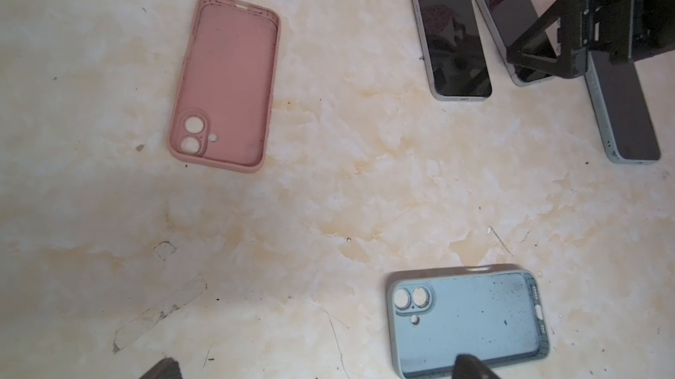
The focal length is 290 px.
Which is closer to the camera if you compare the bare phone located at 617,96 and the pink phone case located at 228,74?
the pink phone case
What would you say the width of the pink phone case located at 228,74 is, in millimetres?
75 mm
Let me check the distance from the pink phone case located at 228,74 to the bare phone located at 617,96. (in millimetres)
449 mm
